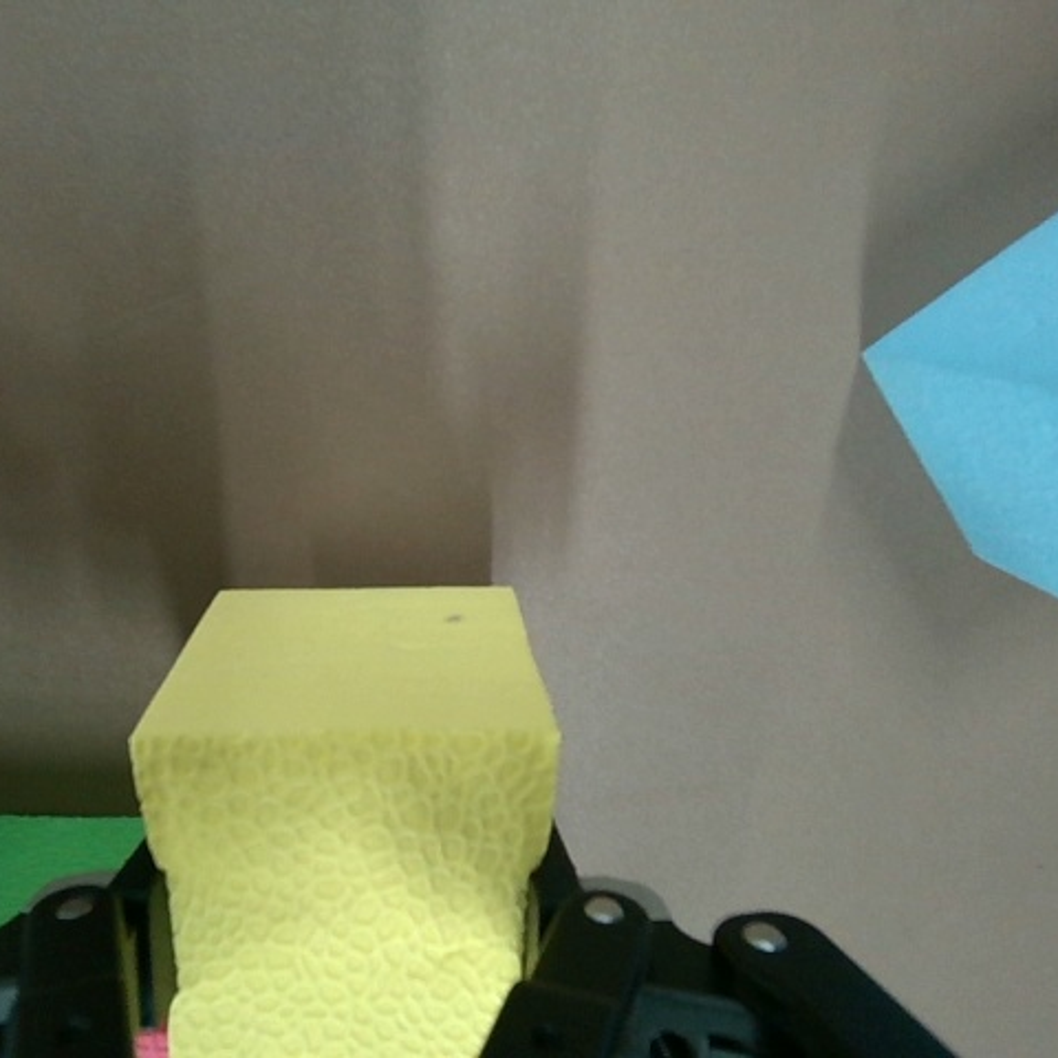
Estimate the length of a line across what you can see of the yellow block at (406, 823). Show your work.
True span ≈ 5.8 cm
Edges: (146, 823), (549, 823)
Apparent span = 549 − 146 = 403 px
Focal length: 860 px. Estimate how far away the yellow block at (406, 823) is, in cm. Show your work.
Distance = focal length × true span ÷ apparent span = 860 × 5.8 ÷ 403 = 12.4 cm
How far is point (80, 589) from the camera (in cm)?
18.8
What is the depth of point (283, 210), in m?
0.165
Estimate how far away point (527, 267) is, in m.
0.171
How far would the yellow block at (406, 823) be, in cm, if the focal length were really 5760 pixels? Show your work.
Distance = focal length × true span ÷ apparent span = 5760 × 5.8 ÷ 403 = 82.9 cm
